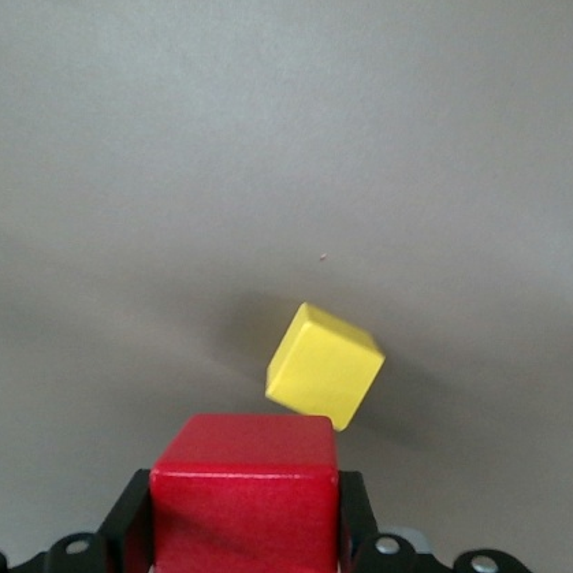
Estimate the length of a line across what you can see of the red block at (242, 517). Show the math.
Physical span ≈ 4.8 cm
Opposite edges: (153, 517), (337, 517)
Span in the image = 337 − 153 = 184 px
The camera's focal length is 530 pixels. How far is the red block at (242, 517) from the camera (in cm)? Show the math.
Depth = focal length × physical span / span in the image = 530 × 4.8 / 184 = 13.8 cm
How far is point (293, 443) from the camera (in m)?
0.153
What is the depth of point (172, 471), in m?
0.138
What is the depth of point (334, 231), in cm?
32.3
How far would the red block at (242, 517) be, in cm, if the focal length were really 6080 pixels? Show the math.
Depth = focal length × physical span / span in the image = 6080 × 4.8 / 184 = 158.6 cm
